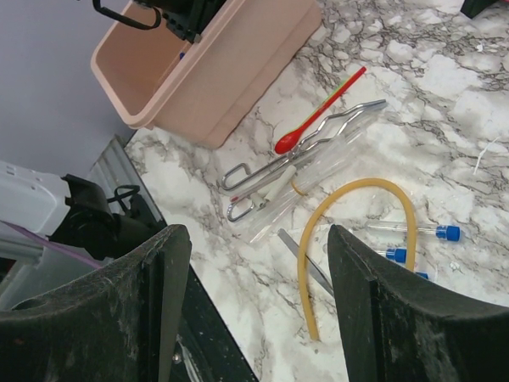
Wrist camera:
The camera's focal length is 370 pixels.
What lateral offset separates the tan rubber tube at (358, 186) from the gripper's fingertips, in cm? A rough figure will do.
10 centimeters right
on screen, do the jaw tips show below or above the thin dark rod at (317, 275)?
Above
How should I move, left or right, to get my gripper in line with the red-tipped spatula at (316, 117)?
Right
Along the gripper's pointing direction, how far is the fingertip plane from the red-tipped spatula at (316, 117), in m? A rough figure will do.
0.27 meters
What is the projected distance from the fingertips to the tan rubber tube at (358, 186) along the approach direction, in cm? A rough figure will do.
16 centimeters
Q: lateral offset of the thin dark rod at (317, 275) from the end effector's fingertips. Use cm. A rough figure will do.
5 centimeters right
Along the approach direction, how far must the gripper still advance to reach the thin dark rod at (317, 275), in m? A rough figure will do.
0.09 meters
